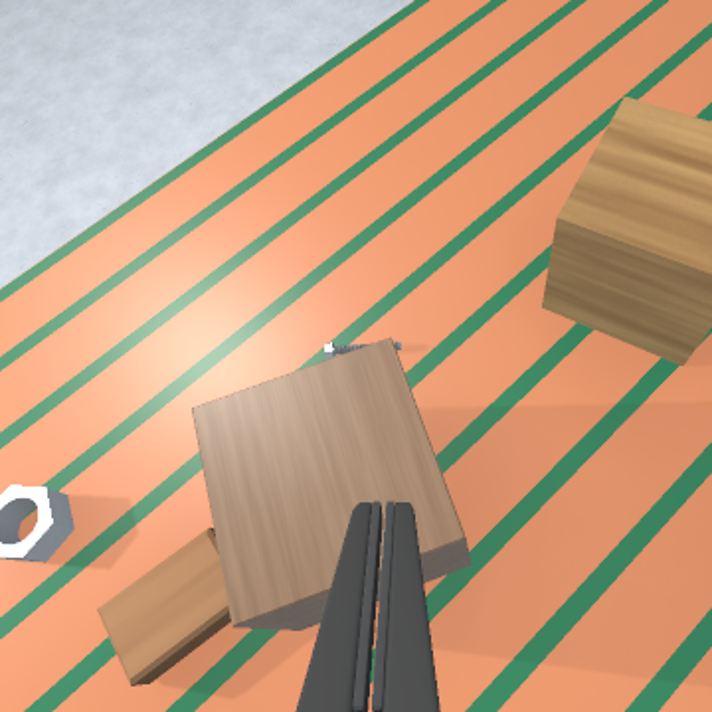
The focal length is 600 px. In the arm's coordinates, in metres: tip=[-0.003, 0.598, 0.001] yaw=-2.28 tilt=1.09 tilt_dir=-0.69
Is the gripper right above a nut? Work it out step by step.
Nut: at (12, 517)
Going straight down, the gripper lands at: (403, 533)
Offset right in the picture ≈ -0.119 m
Offset up in the picture ≈ 0.015 m
Picture right, in the arm's axes = (cos(yaw), sin(yaw)) = (cos(-2.28), sin(-2.28)) = (-0.651, -0.759)
Picture up, in the arm's axes = (-sin(yaw), cos(yaw)) = (0.759, -0.651)
Move = offset right × picture right + offset up × picture up = -0.119 × (-0.651, -0.759) + 0.015 × (0.759, -0.651) = (0.089, 0.081) m
Goal = tip + move = (-0.003, 0.598) + (0.089, 0.081) = (0.086, 0.679) m
Distance to move = √(0.089² + 0.081²) = 0.120 m
Lined up (within 0.02 m)? 0.120 ≥ 0.02, so no
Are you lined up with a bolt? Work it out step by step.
Bolt: at (341, 349)
Going straight down, the gripper lands at: (403, 533)
Offset right in the picture ≈ -0.025 m
Offset up in the picture ≈ 0.064 m
Picture right, in the arm's axes = (cos(yaw), sin(yaw)) = (cos(-2.28), sin(-2.28)) = (-0.651, -0.759)
Picture up, in the arm's axes = (-sin(yaw), cos(yaw)) = (0.759, -0.651)
Move = offset right × picture right + offset up × picture up = -0.025 × (-0.651, -0.759) + 0.064 × (0.759, -0.651) = (0.065, -0.023) m
Goal = tip + move = (-0.003, 0.598) + (0.065, -0.023) = (0.062, 0.575) m
Distance to move = √(0.065² + (-0.023)²) = 0.069 m
Lined up (within 0.02 m)? 0.069 ≥ 0.02, so no
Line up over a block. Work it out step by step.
Block: at (169, 610)
Going straight down, the gripper lands at: (403, 533)
Offset right in the picture ≈ -0.064 m
Offset up in the picture ≈ -0.011 m
Picture right, in the arm's axes = (cos(yaw), sin(yaw)) = (cos(-2.28), sin(-2.28)) = (-0.651, -0.759)
Picture up, in the arm's axes = (-sin(yaw), cos(yaw)) = (0.759, -0.651)
Move = offset right × picture right + offset up × picture up = -0.064 × (-0.651, -0.759) + (-0.011) × (0.759, -0.651) = (0.033, 0.056) m
Goal = tip + move = (-0.003, 0.598) + (0.033, 0.056) = (0.030, 0.654) m
Distance to move = √(0.033² + 0.056²) = 0.065 m
Lined up before the move (within 0.02 m)? 0.065 ≥ 0.02, so no
